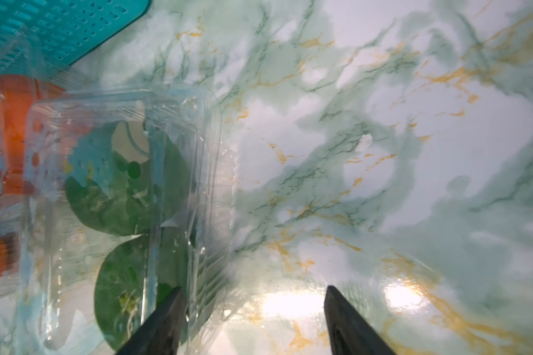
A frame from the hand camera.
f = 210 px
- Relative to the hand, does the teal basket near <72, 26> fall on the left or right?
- Left.
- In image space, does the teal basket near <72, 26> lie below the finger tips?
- No.
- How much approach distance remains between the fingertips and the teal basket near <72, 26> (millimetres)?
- About 155 millimetres.
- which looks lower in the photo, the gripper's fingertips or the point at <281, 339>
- The point at <281, 339>.
